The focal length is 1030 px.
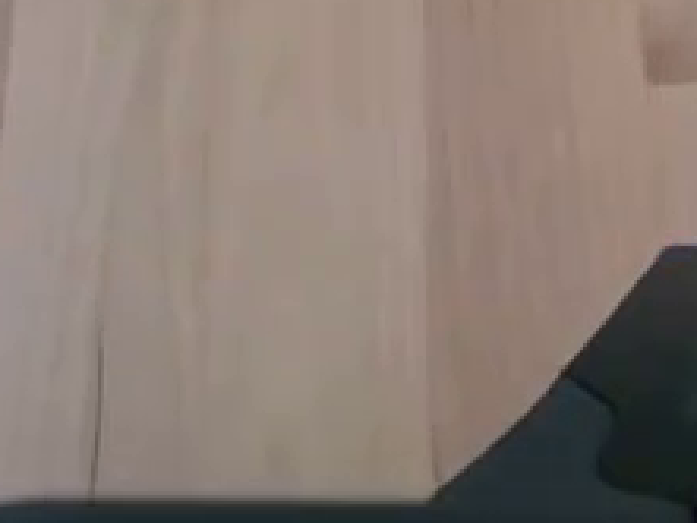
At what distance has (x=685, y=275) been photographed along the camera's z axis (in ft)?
0.304

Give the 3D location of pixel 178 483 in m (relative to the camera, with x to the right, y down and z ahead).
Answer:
(-0.030, 0.041, 0.212)

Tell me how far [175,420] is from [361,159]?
0.061 m

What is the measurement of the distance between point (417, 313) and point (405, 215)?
20mm

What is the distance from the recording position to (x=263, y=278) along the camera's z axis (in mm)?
215

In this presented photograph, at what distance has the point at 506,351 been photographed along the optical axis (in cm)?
19.7

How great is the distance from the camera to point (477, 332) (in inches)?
7.85

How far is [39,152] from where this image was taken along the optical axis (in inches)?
9.24

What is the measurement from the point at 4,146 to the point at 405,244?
90mm

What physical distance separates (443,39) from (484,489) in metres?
0.163

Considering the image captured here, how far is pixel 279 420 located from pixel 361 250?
35mm

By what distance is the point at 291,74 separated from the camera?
0.221 m

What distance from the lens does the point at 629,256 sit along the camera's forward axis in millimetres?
193

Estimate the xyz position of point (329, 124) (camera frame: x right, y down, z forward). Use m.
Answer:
(-0.003, -0.028, 0.217)

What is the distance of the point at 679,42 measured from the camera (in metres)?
0.197

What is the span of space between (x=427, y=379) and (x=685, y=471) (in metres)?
0.140

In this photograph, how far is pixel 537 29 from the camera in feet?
0.679

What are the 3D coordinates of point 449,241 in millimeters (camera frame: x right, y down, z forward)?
(20, -4, 204)
